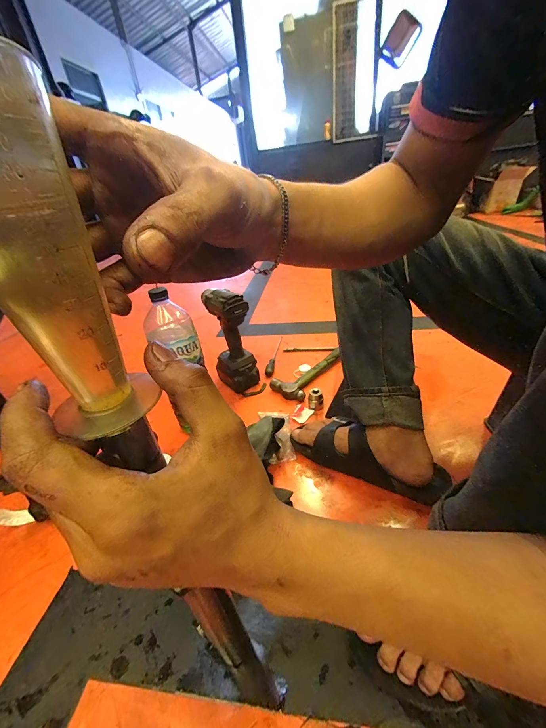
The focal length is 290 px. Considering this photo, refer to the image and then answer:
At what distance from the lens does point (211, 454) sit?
0.139 metres

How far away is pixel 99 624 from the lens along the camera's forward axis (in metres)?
0.373

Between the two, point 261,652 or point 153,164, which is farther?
point 261,652

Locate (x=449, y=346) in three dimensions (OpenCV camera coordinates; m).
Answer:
(0.518, -0.051, 0.853)

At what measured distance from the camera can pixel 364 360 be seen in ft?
1.596

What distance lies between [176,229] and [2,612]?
59.0cm

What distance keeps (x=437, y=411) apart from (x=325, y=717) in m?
0.522

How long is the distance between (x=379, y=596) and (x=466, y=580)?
42 mm

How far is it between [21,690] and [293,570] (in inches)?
17.39

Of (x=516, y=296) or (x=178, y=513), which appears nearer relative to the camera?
(x=178, y=513)

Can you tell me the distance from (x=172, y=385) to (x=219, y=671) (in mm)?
382

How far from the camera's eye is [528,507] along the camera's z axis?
22.8cm

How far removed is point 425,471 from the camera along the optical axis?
446mm

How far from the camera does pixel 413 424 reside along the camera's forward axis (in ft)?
1.492

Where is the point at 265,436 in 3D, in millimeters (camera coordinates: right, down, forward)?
(-14, 132, 530)

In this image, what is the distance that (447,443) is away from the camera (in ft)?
1.838

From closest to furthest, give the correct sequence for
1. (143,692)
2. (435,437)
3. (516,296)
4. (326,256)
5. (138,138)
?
1. (138,138)
2. (326,256)
3. (143,692)
4. (516,296)
5. (435,437)

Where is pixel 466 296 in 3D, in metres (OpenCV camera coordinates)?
(0.301, -0.106, 0.453)

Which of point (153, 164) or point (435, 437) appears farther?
point (435, 437)

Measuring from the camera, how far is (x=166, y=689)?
32.0cm

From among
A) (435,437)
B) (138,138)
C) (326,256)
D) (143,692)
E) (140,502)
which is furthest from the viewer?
(435,437)

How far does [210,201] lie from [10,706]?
0.555 meters

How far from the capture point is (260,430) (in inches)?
21.30
